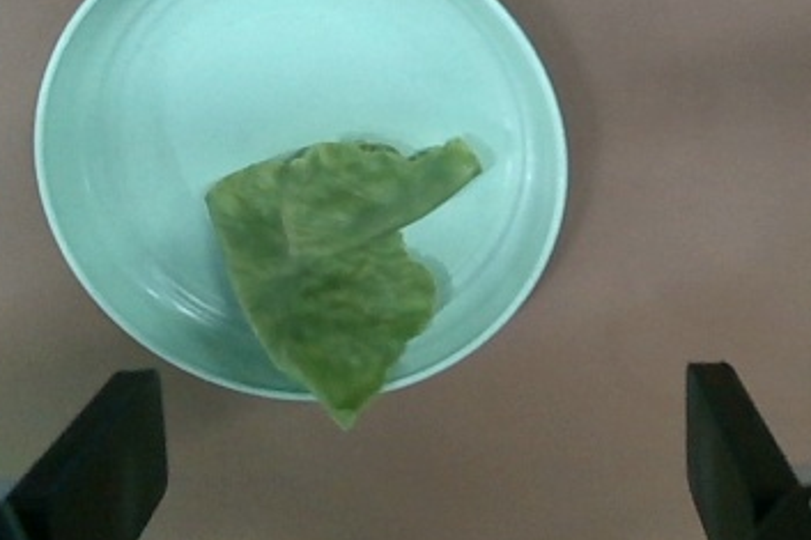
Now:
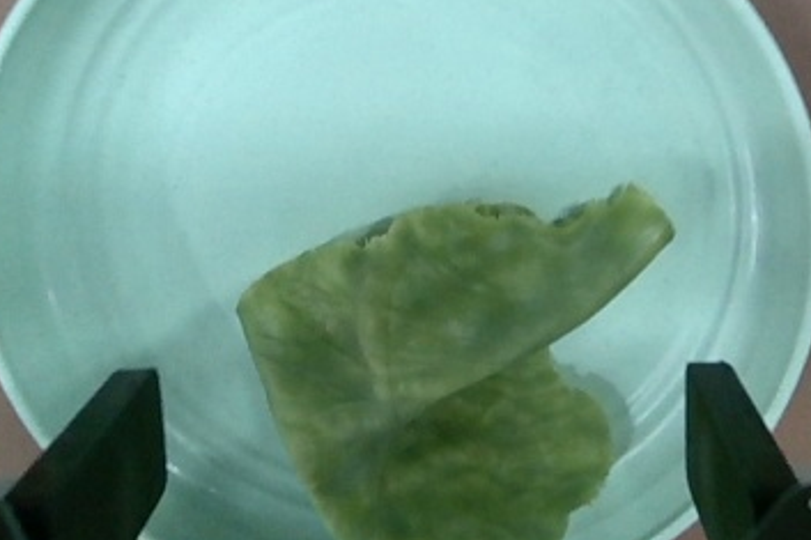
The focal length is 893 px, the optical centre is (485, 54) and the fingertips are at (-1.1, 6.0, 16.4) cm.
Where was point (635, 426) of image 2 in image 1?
[453, 288]
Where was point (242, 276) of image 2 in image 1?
[209, 177]
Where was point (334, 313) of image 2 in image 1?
[267, 203]
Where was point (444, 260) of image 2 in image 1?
[337, 175]
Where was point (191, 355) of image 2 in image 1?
[173, 225]
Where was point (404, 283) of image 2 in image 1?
[311, 188]
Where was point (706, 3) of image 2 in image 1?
[504, 35]
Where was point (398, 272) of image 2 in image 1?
[308, 181]
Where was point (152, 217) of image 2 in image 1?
[153, 136]
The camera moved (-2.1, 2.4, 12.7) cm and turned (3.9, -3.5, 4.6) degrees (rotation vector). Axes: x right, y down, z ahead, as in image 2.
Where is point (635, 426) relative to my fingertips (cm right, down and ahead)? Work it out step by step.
In image 1: (453, 288)
Lens distortion: small
Corrected for the turn = (453, 288) rotated by (-3.9, 3.5, -4.6) degrees = (529, 354)
Shift in x = 529 - 635 = -106 px
Pixels from centre = 529 - 485 = 44 px
Depth = (focal length * move right - pixels from centre * move ahead) / shift = (893 * (-2.1) - 44 * 12.7) / (-106) = (-1875.3 - 558.8) / (-106) = -2434.1 / (-106) = 23.0 cm
Right of the camera = (x - centre x) * depth / focal length = (635 - 485) * 23.0 / 893 = 3.9 cm
Down from the camera = (y - centre y) * depth / focal length = (426 - 54) * 23.0 / 893 = 9.6 cm
From the fingertips = (right, down, depth) - fingertips = (3.9, 9.6, 23.0) - (-1.1, 6.0, 16.4) = (5.0, 3.6, 6.6) cm
Between the fingers? no
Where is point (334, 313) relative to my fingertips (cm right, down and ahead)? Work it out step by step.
In image 1: (267, 203)
Lens distortion: small
Corrected for the turn = (267, 203) rotated by (-3.9, 3.5, -4.6) degrees = (336, 279)
Shift in y = 279 - 313 = -34 px
Pixels from centre = 279 - 54 = 225 px
Depth = (focal length * move down - pixels from centre * move ahead) / shift = (893 * 2.4 - 225 * 12.7) / (-34) = (2143.2 - 2857.5) / (-34) = -714.3 / (-34) = 21.0 cm
Right of the camera = (x - centre x) * depth / focal length = (334 - 485) * 21.0 / 893 = -3.6 cm
Down from the camera = (y - centre y) * depth / focal length = (313 - 54) * 21.0 / 893 = 6.1 cm
From the fingertips = (right, down, depth) - fingertips = (-3.6, 6.1, 21.0) - (-1.1, 6.0, 16.4) = (-2.5, 0.1, 4.6) cm
Between the fingers? no
